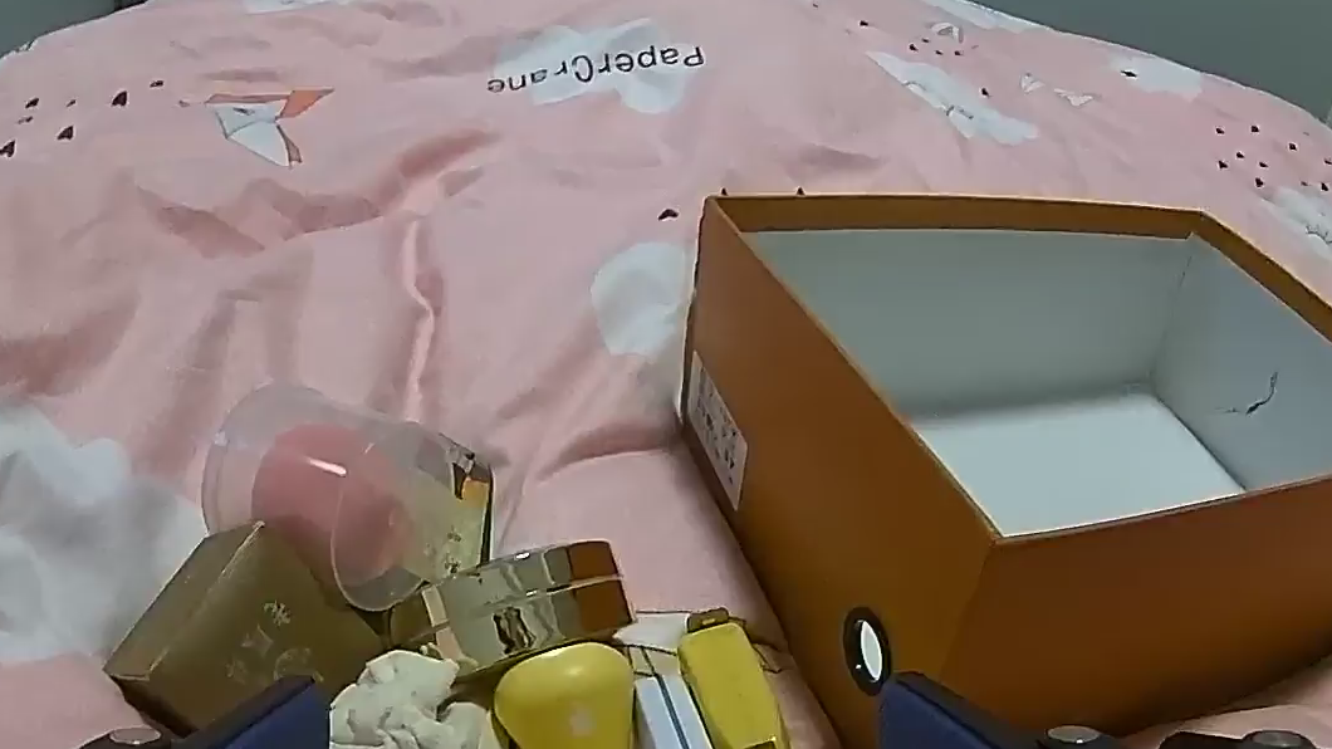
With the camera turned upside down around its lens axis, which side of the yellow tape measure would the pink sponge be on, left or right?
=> Right.
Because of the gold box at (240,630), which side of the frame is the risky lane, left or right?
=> Left.
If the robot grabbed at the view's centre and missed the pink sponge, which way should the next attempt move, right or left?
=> Left.
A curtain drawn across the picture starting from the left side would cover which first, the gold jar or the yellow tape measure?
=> The gold jar.
